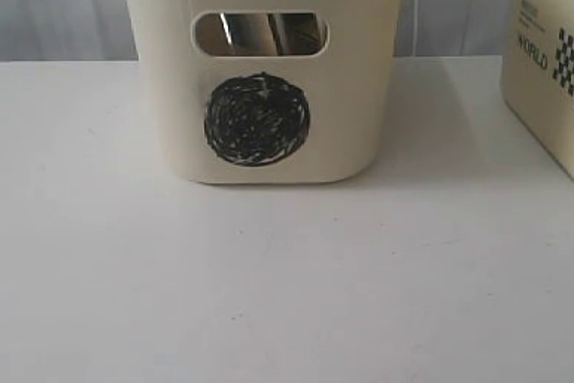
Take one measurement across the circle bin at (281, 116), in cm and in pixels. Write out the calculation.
True size ≈ 15.6 cm
Edge pixels: (140, 71), (389, 71)
Apparent size = 389 - 140 = 249 px
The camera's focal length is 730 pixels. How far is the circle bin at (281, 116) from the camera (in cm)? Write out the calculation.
Distance from the camera = focal length × true size / apparent size = 730 × 15.6 / 249 = 45.7 cm
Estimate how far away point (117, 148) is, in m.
0.554
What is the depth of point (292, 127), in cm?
46.3
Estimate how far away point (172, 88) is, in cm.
45.1
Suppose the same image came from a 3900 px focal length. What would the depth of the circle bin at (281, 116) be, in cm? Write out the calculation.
Distance from the camera = focal length × true size / apparent size = 3900 × 15.6 / 249 = 244.3 cm
